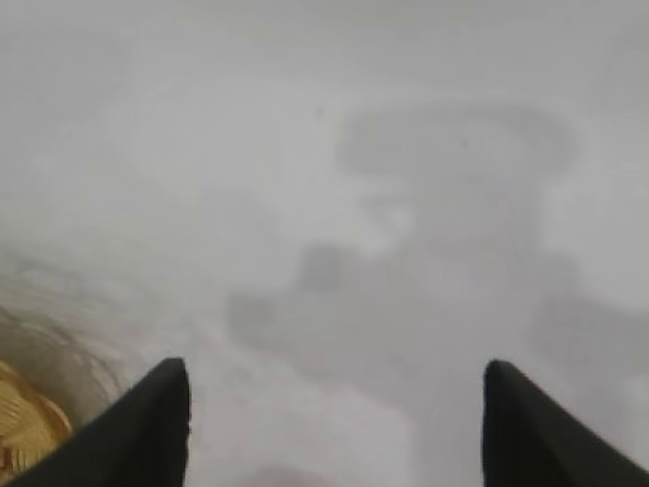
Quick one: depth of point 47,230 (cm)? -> Approximately 29.5 cm
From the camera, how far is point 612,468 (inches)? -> Approximately 3.3 in
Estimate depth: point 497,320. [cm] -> Approximately 25.8 cm
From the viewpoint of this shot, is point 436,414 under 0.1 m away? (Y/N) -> N
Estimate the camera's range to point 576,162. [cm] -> Approximately 25.2 cm
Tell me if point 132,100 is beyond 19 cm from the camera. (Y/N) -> Y
